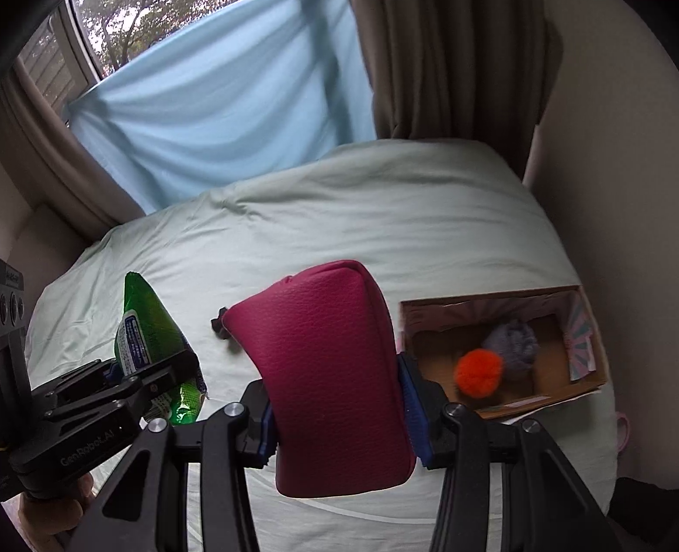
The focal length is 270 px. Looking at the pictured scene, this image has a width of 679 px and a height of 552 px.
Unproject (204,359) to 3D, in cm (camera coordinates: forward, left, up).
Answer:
(46.1, 26.8, -16.2)

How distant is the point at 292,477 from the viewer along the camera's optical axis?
0.081 metres

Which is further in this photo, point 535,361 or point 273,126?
point 273,126

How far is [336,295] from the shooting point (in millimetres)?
97

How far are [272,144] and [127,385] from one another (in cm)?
98.2

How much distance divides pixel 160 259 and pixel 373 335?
0.801 metres

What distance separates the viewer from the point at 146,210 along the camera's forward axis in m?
1.069

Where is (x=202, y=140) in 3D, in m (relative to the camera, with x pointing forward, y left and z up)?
(0.831, 0.528, 0.529)

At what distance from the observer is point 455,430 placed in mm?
65

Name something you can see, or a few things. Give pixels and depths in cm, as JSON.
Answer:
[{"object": "orange pompom", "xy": [479, 372], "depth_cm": 29.9}, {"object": "cardboard box", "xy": [555, 387], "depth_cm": 29.0}, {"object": "pink pouch", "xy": [329, 368], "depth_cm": 8.9}]

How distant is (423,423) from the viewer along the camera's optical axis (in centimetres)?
7.1

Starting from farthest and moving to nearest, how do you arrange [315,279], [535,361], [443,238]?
[443,238], [535,361], [315,279]

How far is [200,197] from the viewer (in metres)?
0.771

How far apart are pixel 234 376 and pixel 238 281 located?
0.687 feet

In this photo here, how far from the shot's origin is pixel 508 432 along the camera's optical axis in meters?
0.063

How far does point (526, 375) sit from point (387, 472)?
1.213 ft

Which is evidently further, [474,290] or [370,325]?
[474,290]

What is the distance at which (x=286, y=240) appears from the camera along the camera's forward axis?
0.582 m
